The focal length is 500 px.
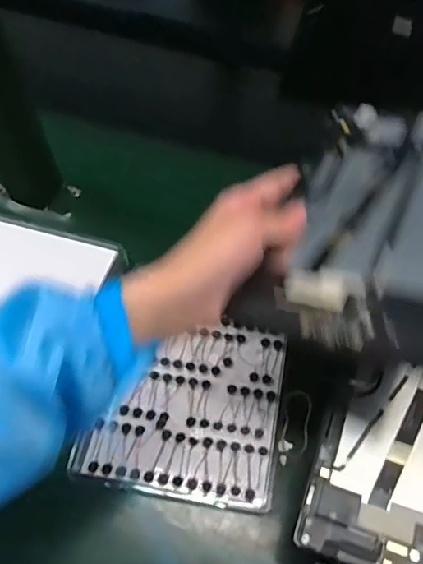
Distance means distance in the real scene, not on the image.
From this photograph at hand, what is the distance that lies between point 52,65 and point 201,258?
0.64 meters

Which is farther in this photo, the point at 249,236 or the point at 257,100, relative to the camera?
the point at 257,100

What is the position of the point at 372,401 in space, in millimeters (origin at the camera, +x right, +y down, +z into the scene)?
(122, 90, 367)

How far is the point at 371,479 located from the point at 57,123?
754mm

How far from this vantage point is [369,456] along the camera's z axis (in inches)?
13.56

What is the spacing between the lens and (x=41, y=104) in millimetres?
827

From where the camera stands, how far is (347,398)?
0.36m

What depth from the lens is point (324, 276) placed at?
319 mm

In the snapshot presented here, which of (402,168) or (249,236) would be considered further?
(402,168)

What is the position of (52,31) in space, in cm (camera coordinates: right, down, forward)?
(-24.1, -38.2, 79.6)

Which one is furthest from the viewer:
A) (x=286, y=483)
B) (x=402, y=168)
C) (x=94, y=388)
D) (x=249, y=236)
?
(x=286, y=483)

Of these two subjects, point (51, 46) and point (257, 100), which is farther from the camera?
point (257, 100)

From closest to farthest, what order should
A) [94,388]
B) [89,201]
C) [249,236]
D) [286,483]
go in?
[94,388], [249,236], [286,483], [89,201]

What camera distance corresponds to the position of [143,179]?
38.88 inches

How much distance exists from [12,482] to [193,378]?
0.595 ft

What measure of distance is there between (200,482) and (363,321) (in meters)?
0.21

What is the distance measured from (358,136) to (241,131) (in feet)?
2.09

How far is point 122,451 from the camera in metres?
0.42

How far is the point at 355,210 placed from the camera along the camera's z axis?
1.155ft

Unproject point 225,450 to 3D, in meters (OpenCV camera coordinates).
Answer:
(0.012, 0.144, 0.420)

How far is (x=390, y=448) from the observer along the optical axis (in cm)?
34.5

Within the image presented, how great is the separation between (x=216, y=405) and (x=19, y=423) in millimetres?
186

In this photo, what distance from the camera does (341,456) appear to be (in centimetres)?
34.6
